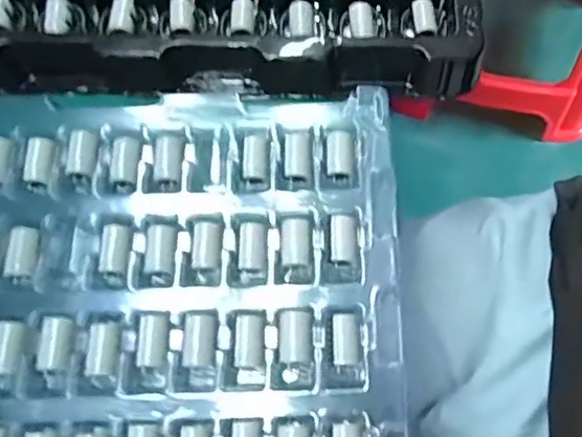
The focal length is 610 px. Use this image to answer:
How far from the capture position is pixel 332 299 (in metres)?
0.261

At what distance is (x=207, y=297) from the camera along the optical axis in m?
0.267

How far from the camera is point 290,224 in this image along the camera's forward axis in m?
0.275

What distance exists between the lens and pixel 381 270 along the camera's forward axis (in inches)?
10.46

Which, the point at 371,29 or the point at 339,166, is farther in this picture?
the point at 371,29

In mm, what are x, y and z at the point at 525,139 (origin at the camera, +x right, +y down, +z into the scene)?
(435, -145, 1078)

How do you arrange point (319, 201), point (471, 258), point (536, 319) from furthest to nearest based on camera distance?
point (471, 258) > point (536, 319) > point (319, 201)

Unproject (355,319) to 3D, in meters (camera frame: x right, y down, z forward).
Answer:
(0.028, 0.042, 0.260)

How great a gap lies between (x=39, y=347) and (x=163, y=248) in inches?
2.47

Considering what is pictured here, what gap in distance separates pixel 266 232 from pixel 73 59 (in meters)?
0.147

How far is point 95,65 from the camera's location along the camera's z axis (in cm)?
33.1

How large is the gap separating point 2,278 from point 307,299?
0.132 meters

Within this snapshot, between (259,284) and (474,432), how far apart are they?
19.6 cm

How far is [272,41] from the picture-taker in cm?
31.6

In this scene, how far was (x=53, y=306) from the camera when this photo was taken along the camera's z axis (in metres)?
0.271

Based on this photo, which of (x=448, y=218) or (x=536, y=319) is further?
(x=448, y=218)

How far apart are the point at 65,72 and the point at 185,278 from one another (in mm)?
146

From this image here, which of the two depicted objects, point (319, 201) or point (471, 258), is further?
point (471, 258)

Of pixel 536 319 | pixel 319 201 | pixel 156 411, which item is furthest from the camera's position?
pixel 536 319

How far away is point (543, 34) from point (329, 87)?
98.2 cm

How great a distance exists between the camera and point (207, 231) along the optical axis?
276mm

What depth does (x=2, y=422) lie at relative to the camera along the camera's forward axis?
255 millimetres

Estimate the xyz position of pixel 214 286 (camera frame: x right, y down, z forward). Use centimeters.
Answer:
(-3.2, 2.9, 26.9)
